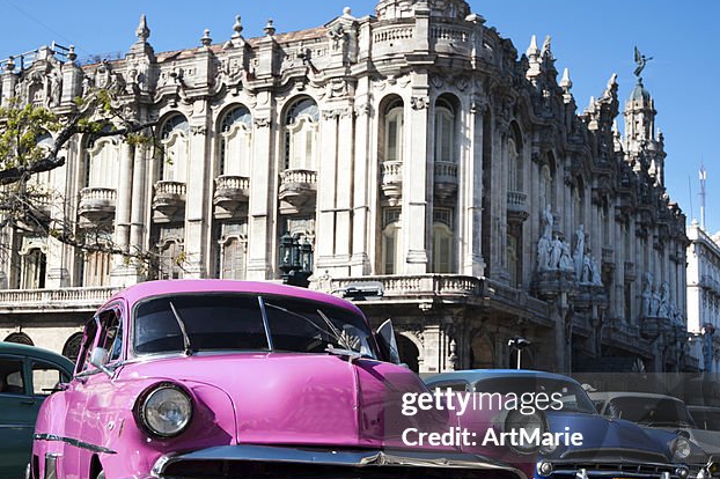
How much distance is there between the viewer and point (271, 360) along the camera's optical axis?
5.45 metres

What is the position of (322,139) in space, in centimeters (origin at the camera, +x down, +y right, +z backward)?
(-386, -147, -4118)

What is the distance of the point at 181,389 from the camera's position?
5.01m

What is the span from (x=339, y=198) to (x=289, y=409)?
1387 inches

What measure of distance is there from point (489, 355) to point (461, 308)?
11.1ft

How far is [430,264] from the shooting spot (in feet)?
126

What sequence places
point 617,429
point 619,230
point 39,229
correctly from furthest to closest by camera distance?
point 619,230, point 39,229, point 617,429

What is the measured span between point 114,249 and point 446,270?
66.0ft

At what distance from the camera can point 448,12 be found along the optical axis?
40.2 meters

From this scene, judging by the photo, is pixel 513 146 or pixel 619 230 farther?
pixel 619 230

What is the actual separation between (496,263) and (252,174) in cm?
1025

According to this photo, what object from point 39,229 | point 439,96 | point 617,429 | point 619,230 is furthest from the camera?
point 619,230

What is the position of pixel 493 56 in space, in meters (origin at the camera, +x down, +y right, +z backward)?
(-7.01, 5.08, -41.50)

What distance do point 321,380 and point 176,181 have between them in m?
39.8

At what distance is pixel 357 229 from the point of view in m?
39.5

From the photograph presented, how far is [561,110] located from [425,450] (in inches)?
1883

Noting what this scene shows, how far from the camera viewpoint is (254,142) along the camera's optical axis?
42879mm

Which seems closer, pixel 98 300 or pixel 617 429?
pixel 617 429

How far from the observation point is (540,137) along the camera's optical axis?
46.9 m

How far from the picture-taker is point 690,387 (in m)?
16.6

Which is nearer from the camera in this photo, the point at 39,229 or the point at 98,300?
the point at 39,229

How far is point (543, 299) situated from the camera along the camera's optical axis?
44.0 meters

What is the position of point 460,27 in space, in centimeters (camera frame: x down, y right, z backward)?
(-782, 366, -3994)
